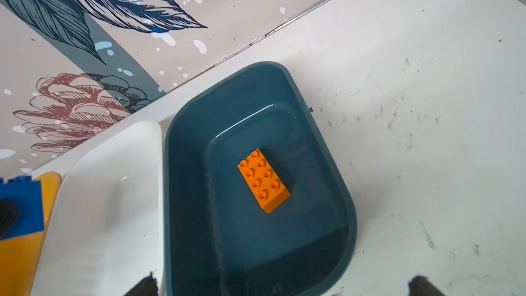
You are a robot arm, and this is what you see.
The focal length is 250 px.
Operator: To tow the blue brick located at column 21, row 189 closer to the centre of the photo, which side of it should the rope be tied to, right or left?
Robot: right
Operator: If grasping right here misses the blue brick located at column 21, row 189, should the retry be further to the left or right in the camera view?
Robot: left
